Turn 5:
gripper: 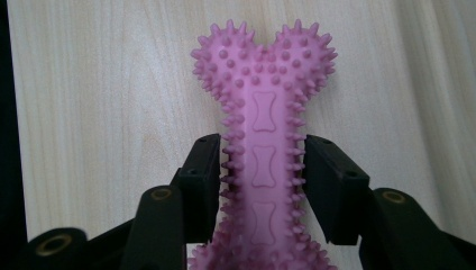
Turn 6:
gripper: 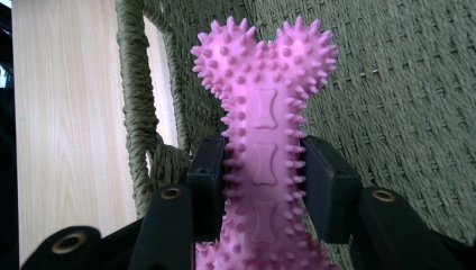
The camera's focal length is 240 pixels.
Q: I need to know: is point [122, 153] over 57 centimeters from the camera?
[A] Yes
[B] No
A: [B] No
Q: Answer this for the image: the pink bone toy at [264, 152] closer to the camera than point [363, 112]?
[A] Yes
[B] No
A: [A] Yes
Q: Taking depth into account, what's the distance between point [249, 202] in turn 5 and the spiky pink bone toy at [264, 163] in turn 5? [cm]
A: 1.3 centimeters.
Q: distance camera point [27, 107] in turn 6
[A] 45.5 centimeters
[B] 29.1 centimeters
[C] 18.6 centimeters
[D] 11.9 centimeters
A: [B] 29.1 centimeters
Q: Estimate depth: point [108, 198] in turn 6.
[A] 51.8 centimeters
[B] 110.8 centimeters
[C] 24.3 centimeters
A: [C] 24.3 centimeters
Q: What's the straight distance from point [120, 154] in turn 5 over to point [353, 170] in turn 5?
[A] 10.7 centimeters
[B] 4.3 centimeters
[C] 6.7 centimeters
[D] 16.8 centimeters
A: [A] 10.7 centimeters
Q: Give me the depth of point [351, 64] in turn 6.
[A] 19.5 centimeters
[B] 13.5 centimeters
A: [A] 19.5 centimeters
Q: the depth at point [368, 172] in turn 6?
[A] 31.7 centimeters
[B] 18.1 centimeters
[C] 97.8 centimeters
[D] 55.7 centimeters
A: [B] 18.1 centimeters
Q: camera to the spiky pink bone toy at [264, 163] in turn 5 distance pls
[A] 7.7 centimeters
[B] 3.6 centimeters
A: [A] 7.7 centimeters
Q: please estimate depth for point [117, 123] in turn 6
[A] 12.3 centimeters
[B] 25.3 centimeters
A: [B] 25.3 centimeters
